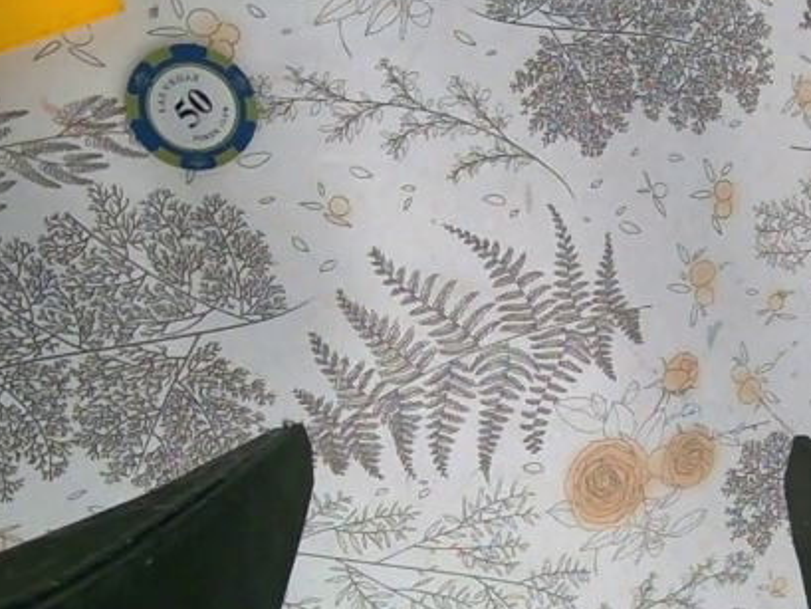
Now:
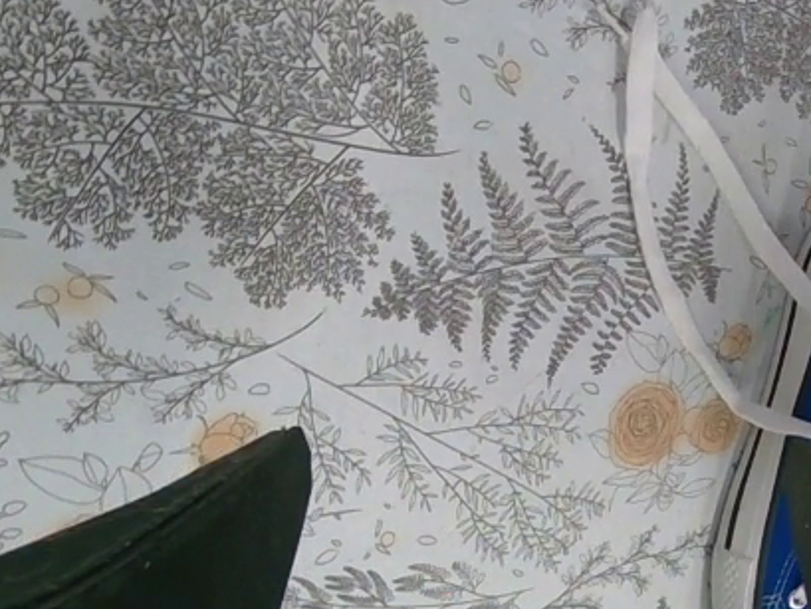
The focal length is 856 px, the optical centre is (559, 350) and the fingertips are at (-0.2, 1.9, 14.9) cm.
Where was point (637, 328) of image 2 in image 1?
[564, 396]
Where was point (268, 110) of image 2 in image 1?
[109, 330]
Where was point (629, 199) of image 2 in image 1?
[510, 278]
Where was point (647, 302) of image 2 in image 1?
[566, 368]
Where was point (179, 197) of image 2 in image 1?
[54, 436]
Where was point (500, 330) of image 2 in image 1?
[417, 446]
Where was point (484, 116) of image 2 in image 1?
[326, 256]
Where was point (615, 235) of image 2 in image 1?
[508, 317]
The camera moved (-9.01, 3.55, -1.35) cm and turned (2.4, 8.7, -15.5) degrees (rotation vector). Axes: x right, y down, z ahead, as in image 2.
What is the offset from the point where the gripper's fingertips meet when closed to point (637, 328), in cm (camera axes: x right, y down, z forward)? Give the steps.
Same point in image 1: (564, 396)
Lens distortion: small
Without the rotation = (564, 396) rotated by (-2.4, -8.7, 15.5) degrees = (417, 414)
Parallax in x = 417 - 637 = -220 px
Pixels from centre = 417 - 559 = -142 px
Depth = (focal length * move right - pixels from centre * move ahead) / parallax = (856 * (-9.01) - (-142) * (-1.35)) / (-220) = (-7712.56 - 191.7) / (-220) = -7904.26 / (-220) = 35.9 cm
Right of the camera = (x - centre x) * depth / focal length = (637 - 559) * 35.9 / 856 = 3.3 cm
Down from the camera = (y - centre y) * depth / focal length = (328 - 350) * 35.9 / 856 = -0.9 cm
Offset = (right, down, depth) - fingertips = (3.3, -0.9, 35.9) - (-0.2, 1.9, 14.9) = (3.5, -2.8, 21.0) cm
Would the fingertips close on that exact spot? no
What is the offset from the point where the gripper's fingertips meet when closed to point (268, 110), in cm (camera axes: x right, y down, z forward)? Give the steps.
Same point in image 1: (109, 330)
Lens distortion: small
Without the rotation = (109, 330) rotated by (-2.4, -8.7, 15.5) degrees = (-50, 216)
Parallax in x = -50 - 268 = -318 px
Pixels from centre = -50 - 559 = -609 px
Depth = (focal length * move right - pixels from centre * move ahead) / parallax = (856 * (-9.01) - (-609) * (-1.35)) / (-318) = (-7712.56 - 822.15) / (-318) = -8534.71 / (-318) = 26.8 cm
Right of the camera = (x - centre x) * depth / focal length = (268 - 559) * 26.8 / 856 = -9.1 cm
Down from the camera = (y - centre y) * depth / focal length = (110 - 350) * 26.8 / 856 = -7.5 cm
Offset = (right, down, depth) - fingertips = (-9.1, -7.5, 26.8) - (-0.2, 1.9, 14.9) = (-8.9, -9.4, 11.9) cm
Would the fingertips close on that exact spot? no
